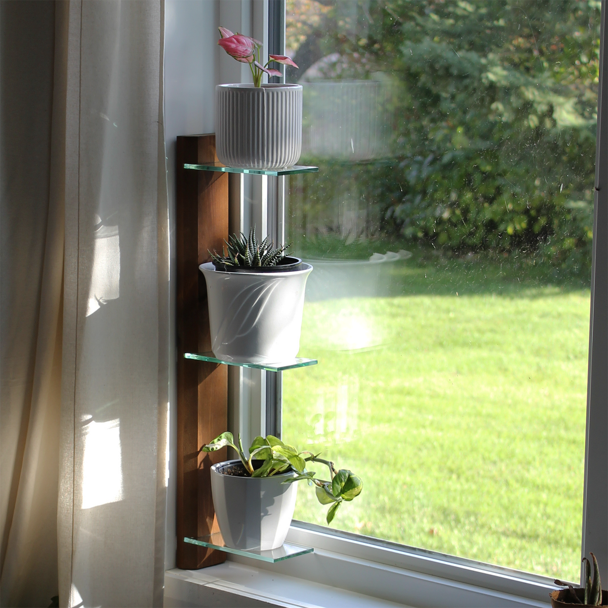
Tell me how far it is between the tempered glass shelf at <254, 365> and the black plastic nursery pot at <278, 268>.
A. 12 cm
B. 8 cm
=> A
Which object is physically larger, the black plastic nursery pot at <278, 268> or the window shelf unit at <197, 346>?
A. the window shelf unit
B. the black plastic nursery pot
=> A
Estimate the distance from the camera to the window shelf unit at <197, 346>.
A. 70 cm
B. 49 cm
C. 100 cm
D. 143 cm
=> D
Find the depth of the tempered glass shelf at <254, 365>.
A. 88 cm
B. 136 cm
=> B
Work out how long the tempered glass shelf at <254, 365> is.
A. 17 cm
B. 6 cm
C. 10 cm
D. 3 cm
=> A
